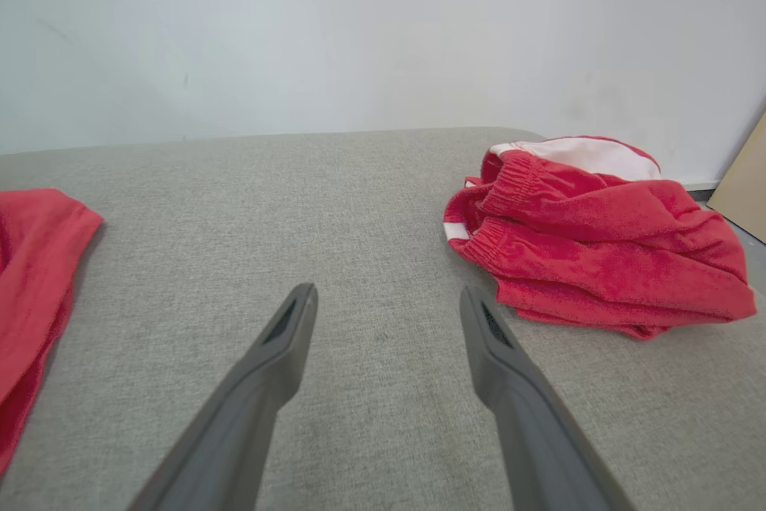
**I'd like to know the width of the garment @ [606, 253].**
I'd estimate 6.2 in.

